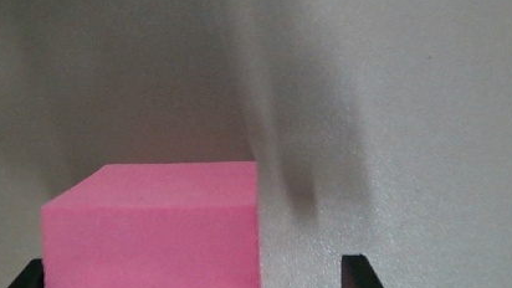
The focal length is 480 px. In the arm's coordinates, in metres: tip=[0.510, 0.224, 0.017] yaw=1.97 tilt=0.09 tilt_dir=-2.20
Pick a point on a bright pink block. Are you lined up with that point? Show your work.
Bright pink block: at (152, 273)
Spot straight below the gripper: (201, 262)
Error right in the picture ≈ -0.009 m
Error up in the picture ≈ 0.012 m (measured parallel to the ground, though from here the point appears below the landing spot)
Picture right, in the arm's axes = (cos(yaw), sin(yaw)) = (cos(1.97), sin(1.97)) = (-0.389, 0.921)
Picture up, in the arm's axes = (-sin(yaw), cos(yaw)) = (-0.921, -0.389)
Move = error right × picture right + error up × picture up = -0.009 × (-0.389, 0.921) + 0.012 × (-0.921, -0.389) = (-0.008, -0.013) m
New position = tip + move = (0.510, 0.224) + (-0.008, -0.013) = (0.502, 0.211) m
Distance to move = √((-0.008)² + (-0.013)²) = 0.015 m
Lined up (within 0.02 m)? 0.015 < 0.02, so yes
